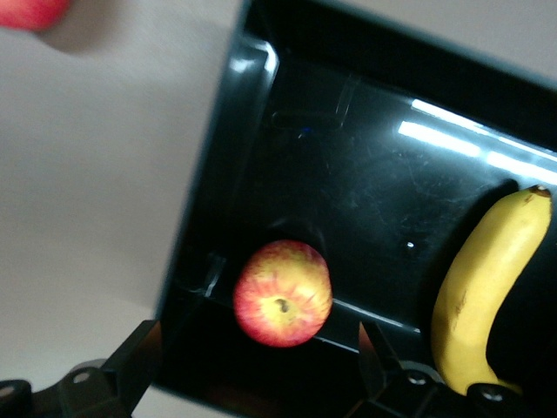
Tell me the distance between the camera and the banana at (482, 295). ~239 millimeters
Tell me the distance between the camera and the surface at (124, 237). ~300 millimeters
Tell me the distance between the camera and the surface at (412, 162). ~259 millimeters
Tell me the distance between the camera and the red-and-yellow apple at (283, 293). ~225 millimeters
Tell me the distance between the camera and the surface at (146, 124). ~271 millimeters
